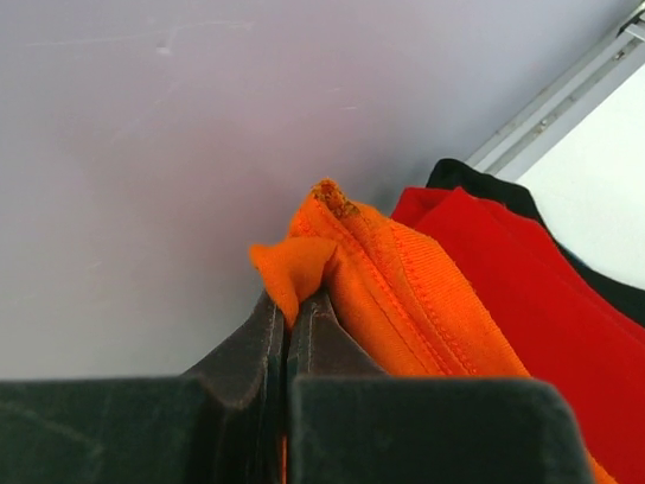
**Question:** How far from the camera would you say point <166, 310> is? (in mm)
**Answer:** 308mm

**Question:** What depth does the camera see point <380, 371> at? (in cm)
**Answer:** 8.0cm

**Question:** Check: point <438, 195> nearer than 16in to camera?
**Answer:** Yes

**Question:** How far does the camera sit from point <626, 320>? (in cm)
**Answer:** 26.3cm

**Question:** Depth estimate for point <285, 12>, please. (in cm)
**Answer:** 20.3cm

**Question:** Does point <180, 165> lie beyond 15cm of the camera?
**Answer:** Yes

